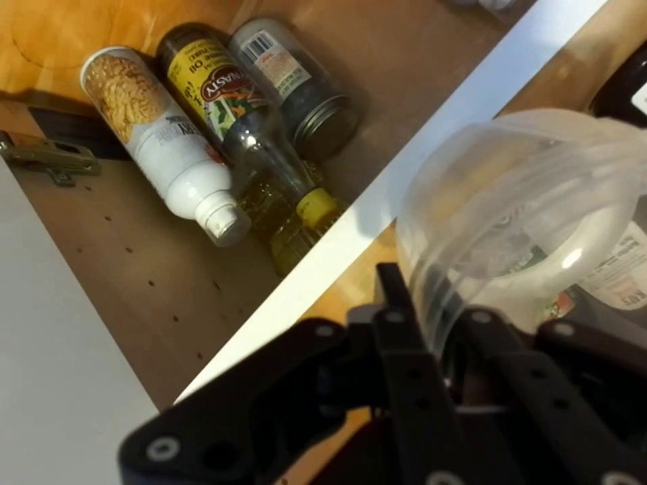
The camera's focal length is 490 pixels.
So how far away from us is pixel 352,176 in this picture? Approximately 529 mm.
I want to know how far pixel 547,282 is from the camera. Approximately 170 mm.
Would you say pixel 633,34 lies more than 200 mm from where the camera is? Reply YES or NO. YES.
